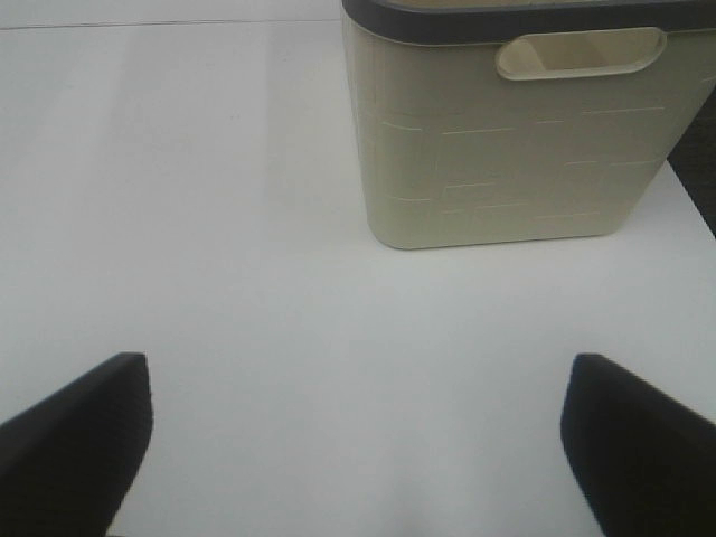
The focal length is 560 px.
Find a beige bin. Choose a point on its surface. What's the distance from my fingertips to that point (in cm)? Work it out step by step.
Where the fingertips would meet: pixel (359, 394), depth ≈ 12.0 cm
Beige bin: pixel (516, 120), depth ≈ 34.3 cm
Forward = object depth - fingertip depth = 34.3 - 12.0 = 22.3 cm
Right of the fingertips ≈ 9.6 cm
Down from the fingertips ≈ -11.0 cm
Distance = √(forward² + right² + down²) = √(22.3² + 9.6² + (-11.0)²) = 26.7 cm
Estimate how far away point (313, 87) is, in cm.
59.1
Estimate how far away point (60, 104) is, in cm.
56.2
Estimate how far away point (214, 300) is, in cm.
41.9
